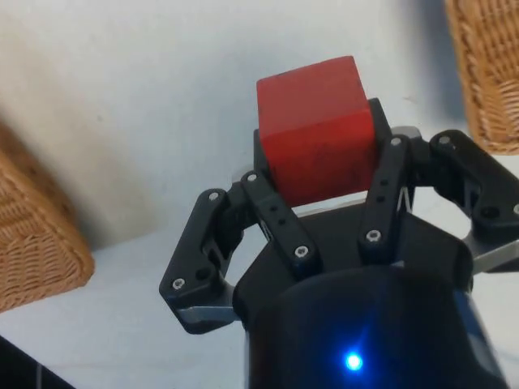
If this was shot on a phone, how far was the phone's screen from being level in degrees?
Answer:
~41°.
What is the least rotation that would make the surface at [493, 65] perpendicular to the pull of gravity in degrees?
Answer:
~2°.
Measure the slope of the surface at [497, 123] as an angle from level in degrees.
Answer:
~49°.
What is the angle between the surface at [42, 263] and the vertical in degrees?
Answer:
~22°.
